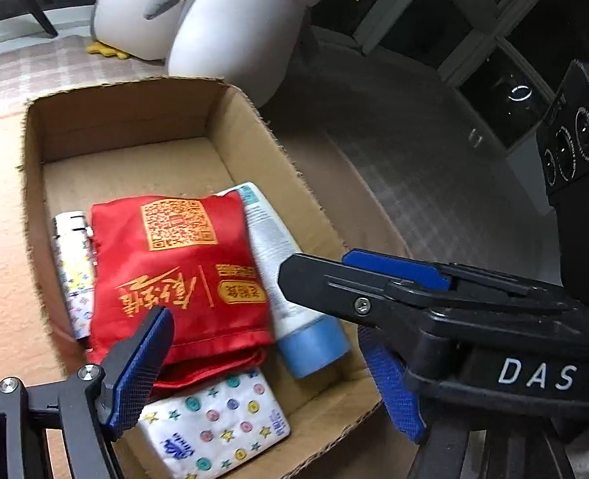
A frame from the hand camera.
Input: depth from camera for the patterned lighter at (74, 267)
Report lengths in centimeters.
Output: It's about 14.8 cm away.
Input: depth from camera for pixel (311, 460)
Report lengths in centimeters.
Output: It's about 11.9 cm away.
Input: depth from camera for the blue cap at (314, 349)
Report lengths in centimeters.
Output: It's about 18.2 cm away.
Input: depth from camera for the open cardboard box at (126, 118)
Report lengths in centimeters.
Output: It's about 19.6 cm away.
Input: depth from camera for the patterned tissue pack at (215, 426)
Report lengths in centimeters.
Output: It's about 13.3 cm away.
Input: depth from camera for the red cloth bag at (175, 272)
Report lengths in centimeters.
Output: It's about 14.1 cm away.
